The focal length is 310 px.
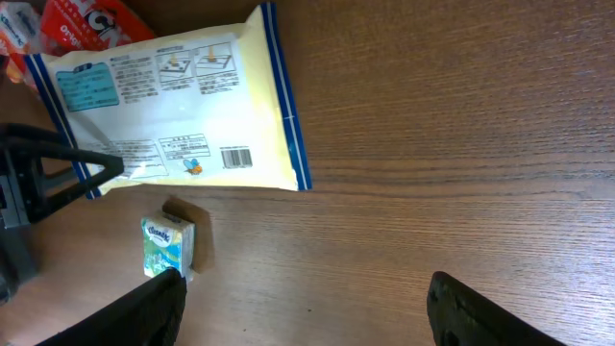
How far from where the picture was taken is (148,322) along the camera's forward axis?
75mm

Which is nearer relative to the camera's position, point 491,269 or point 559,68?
point 559,68

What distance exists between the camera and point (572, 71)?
16.3cm

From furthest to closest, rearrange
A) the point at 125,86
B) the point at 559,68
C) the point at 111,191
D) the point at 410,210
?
the point at 111,191
the point at 125,86
the point at 410,210
the point at 559,68

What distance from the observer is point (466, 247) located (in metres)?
0.217

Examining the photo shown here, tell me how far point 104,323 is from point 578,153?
22.8 cm

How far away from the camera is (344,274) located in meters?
0.269

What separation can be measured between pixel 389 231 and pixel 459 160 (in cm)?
7.3

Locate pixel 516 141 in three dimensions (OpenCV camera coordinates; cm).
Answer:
(12.6, -1.8, 18.4)

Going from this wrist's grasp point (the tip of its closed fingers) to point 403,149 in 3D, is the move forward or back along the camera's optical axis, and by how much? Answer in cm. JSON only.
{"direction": "forward", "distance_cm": 11.9}

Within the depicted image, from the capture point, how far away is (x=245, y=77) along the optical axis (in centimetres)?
22.1

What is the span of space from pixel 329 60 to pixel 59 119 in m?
0.248

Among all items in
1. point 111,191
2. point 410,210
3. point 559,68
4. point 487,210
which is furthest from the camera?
point 111,191

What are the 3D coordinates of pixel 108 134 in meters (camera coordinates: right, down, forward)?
(-0.172, -0.033, 0.270)

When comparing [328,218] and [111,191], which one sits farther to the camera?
[111,191]

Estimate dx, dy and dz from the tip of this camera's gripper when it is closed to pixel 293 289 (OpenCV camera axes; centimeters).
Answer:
(-1.1, 7.9, 20.6)

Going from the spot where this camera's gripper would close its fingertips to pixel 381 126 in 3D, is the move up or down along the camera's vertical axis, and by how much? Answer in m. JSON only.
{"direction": "up", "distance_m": 0.066}

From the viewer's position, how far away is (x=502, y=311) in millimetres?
67

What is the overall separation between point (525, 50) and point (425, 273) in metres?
0.162

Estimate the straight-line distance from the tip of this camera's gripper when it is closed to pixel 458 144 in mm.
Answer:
152

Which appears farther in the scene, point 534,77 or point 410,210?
point 410,210

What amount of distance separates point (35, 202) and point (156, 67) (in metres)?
0.137

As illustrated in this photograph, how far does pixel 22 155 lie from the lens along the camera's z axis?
0.728 feet

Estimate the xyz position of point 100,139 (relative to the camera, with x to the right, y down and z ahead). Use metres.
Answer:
(-0.182, -0.029, 0.275)

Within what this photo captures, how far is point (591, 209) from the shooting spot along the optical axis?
0.179m

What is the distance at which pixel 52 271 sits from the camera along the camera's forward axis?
1.723ft

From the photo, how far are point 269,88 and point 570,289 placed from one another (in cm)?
23.9
